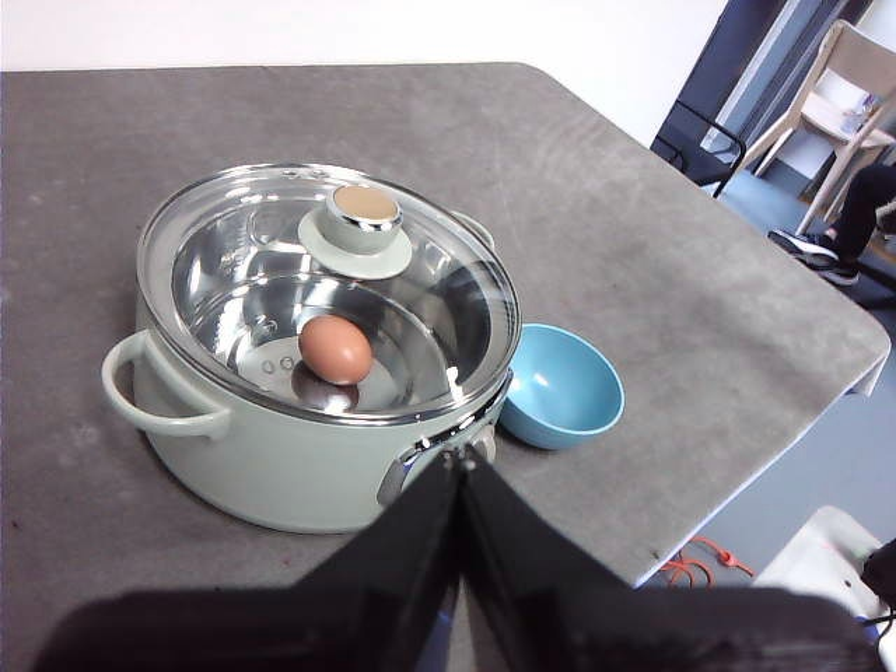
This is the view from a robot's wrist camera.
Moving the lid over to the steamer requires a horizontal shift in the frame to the left.
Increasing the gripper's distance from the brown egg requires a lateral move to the right.
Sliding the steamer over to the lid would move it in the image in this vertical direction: up.
